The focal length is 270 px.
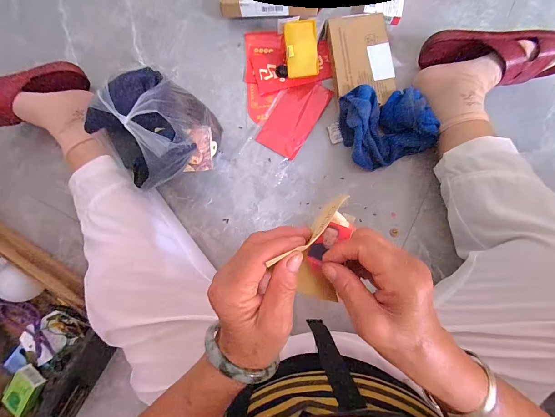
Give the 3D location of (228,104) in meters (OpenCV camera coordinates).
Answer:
(-0.103, -0.217, 0.558)

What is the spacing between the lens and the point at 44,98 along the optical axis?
48.4 centimetres

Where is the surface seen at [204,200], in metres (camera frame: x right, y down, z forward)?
(-0.148, -0.015, 0.543)

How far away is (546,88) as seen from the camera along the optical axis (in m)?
0.514

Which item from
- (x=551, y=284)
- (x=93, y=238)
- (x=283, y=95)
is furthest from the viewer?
(x=283, y=95)

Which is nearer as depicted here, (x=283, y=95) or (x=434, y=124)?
(x=434, y=124)

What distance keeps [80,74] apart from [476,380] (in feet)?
2.451

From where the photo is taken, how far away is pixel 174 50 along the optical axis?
1.903ft

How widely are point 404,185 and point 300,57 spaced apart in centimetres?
31.9

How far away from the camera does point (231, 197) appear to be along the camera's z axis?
1.776 feet

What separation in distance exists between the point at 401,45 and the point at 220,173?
45.6 centimetres

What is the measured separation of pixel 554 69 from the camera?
0.459m

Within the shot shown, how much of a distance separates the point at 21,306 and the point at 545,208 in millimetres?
886

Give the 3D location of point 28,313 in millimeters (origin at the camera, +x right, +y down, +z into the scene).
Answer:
(-490, 207, 524)

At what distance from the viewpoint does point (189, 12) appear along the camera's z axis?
583 millimetres

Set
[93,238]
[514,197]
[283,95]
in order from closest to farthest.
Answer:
1. [514,197]
2. [93,238]
3. [283,95]

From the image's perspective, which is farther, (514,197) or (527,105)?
(527,105)

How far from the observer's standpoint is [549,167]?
1.666ft

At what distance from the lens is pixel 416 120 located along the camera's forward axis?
0.470 m

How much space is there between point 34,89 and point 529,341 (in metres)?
0.869

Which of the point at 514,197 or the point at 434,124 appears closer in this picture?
the point at 514,197

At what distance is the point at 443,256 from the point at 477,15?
491mm

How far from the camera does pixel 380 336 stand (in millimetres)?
193
